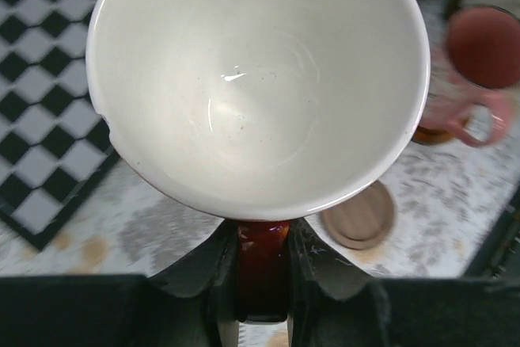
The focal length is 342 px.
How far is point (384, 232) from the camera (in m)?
0.396
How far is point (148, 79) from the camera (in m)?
0.127
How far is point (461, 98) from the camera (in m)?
0.326
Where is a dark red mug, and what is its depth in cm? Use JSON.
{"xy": [256, 93], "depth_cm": 15.0}
